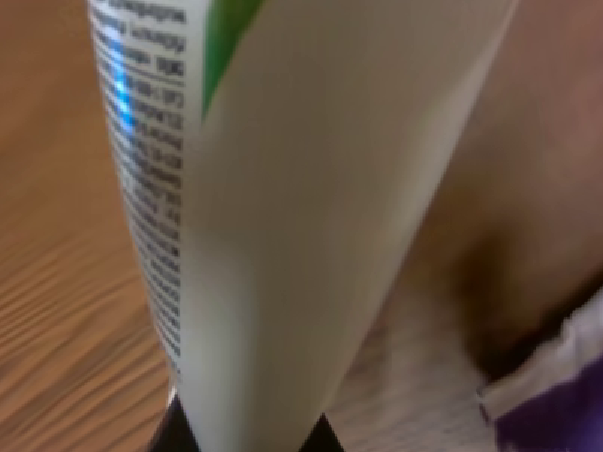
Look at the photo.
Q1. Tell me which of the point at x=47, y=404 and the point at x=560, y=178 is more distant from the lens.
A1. The more distant is the point at x=47, y=404.

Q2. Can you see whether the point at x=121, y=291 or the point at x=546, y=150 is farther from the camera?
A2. The point at x=121, y=291 lies farther out.

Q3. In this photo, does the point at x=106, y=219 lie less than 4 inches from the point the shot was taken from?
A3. no

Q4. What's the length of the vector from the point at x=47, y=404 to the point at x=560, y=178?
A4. I'd say 10.4 inches.

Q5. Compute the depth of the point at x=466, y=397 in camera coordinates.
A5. It's 8.3 inches away.

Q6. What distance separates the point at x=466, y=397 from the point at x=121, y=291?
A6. About 6.3 inches.

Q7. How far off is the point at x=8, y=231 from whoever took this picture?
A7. The point at x=8, y=231 sits about 9.4 inches away.

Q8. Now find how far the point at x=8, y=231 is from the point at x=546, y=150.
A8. They're about 9.9 inches apart.

